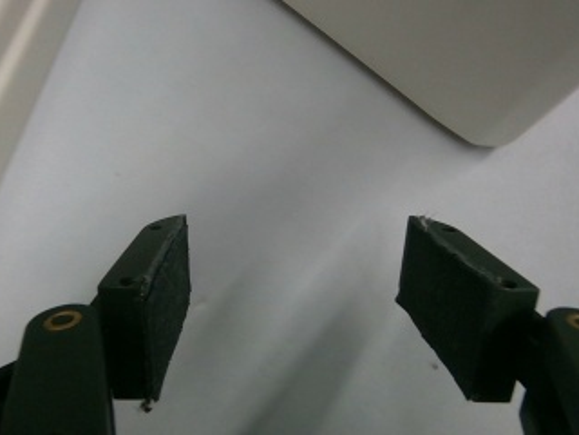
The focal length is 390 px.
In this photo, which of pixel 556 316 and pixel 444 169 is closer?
pixel 556 316

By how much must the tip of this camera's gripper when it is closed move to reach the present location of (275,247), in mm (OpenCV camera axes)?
(-6, 3, 20)

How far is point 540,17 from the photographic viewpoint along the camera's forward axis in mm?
105

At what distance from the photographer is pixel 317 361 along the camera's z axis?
0.121 m

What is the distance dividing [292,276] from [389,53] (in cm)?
8.9

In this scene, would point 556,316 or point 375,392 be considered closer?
point 556,316

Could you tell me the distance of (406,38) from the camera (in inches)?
5.43

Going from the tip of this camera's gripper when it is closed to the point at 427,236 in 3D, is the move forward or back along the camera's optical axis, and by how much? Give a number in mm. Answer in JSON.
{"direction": "back", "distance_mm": 21}

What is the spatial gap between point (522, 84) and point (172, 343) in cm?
12.0

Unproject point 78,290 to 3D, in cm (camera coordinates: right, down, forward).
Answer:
(-6.8, 2.4, 12.2)

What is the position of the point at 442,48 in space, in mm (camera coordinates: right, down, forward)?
(49, -55, 130)

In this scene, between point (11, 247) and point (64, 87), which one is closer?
point (11, 247)

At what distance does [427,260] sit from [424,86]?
0.079 metres

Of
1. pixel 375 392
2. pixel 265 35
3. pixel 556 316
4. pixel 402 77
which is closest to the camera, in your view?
pixel 556 316

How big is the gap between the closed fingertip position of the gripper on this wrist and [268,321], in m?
0.029

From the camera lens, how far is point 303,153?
14.9cm

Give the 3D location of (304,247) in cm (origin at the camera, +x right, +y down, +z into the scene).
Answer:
(0.5, 1.0, 13.5)

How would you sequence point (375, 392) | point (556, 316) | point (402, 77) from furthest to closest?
point (402, 77), point (375, 392), point (556, 316)

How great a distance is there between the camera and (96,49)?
160 mm

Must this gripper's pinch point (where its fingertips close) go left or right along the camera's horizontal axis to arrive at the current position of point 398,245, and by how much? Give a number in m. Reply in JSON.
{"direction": "right", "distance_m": 0.036}

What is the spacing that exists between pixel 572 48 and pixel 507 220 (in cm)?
6.1

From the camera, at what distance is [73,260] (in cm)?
12.6

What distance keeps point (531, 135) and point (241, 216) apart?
0.392ft

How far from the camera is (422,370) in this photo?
12.3cm

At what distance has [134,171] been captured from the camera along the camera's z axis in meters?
0.140

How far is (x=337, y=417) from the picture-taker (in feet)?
0.380

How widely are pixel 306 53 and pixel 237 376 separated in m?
0.130
